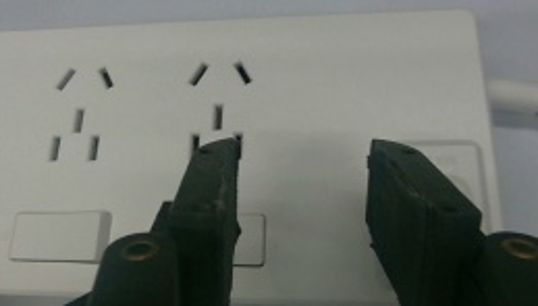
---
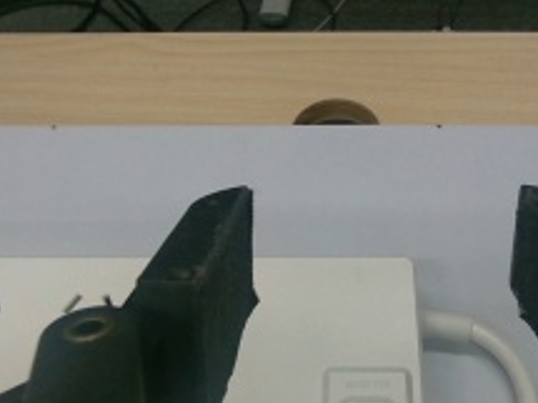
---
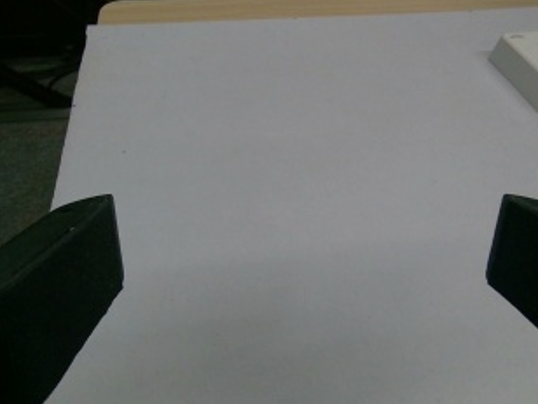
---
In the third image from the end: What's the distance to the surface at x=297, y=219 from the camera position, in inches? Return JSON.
{"estimate_in": 4.8}
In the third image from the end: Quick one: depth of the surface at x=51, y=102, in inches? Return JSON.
{"estimate_in": 5.6}
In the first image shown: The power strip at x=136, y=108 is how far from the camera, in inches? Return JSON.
{"estimate_in": 5.4}
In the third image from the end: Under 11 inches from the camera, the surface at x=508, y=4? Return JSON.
{"estimate": true}
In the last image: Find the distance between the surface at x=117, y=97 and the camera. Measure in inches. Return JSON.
{"estimate_in": 12.0}
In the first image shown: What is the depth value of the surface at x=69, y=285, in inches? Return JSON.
{"estimate_in": 4.9}
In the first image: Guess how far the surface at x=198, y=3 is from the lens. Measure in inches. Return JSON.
{"estimate_in": 7.0}
